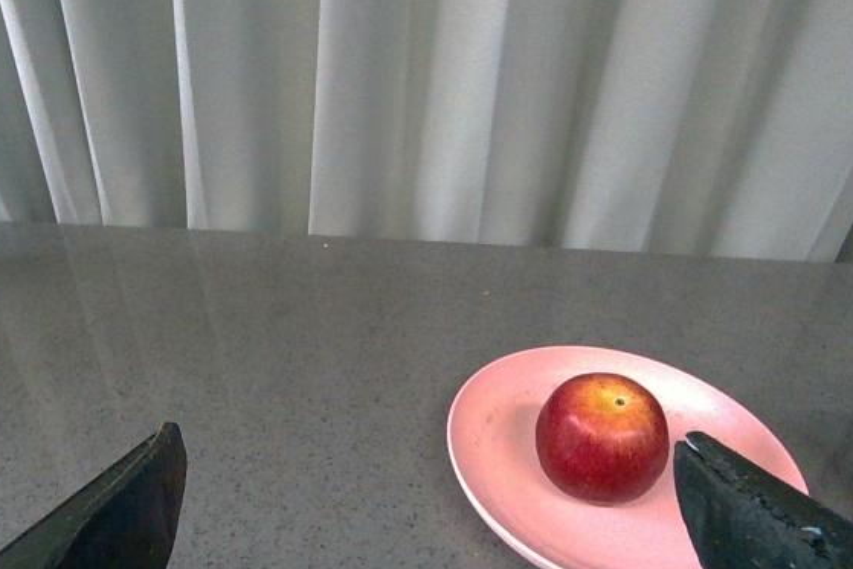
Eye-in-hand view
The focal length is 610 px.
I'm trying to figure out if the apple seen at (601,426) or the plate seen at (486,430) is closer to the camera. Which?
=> the apple
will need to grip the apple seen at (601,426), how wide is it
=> roughly 0.077 m
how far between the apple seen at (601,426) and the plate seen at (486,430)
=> roughly 0.096 m
